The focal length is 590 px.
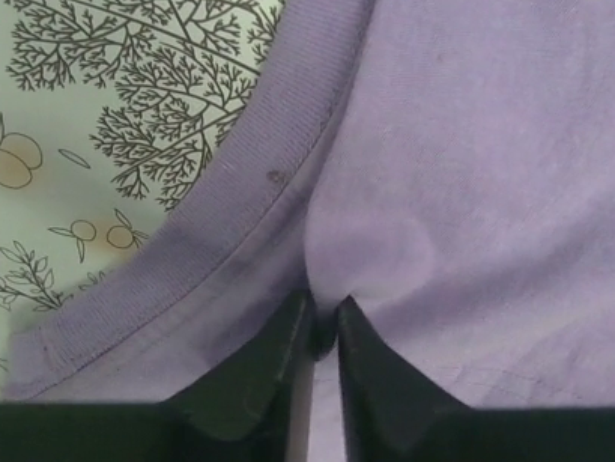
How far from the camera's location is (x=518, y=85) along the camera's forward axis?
0.136m

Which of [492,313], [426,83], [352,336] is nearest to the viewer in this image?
[352,336]

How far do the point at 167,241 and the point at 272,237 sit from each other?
27 millimetres

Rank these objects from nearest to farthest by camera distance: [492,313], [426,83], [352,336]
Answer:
[352,336] → [426,83] → [492,313]

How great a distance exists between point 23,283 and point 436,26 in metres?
0.122

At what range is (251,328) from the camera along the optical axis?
0.164 metres

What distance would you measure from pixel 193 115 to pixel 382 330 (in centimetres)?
7.8

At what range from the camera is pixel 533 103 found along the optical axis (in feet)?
0.454

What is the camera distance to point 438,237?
6.04 inches

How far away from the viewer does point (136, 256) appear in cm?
15.5

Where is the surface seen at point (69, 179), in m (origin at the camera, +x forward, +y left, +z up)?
(0.143, 0.057, 0.012)

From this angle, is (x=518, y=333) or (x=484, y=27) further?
(x=518, y=333)

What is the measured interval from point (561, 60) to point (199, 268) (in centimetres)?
10.2

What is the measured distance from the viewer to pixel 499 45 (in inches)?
5.15

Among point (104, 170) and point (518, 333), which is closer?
point (104, 170)

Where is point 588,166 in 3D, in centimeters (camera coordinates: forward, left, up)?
(14.8, -7.2, 1.7)

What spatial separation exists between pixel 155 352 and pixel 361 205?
0.072 metres

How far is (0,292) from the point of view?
0.158 m

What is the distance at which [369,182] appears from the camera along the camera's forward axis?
0.144 meters

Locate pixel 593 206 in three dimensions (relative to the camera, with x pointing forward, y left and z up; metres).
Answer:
(0.154, -0.076, 0.006)

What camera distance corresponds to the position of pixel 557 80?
13.6 centimetres

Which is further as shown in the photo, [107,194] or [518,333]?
[518,333]

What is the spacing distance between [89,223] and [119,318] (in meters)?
0.027
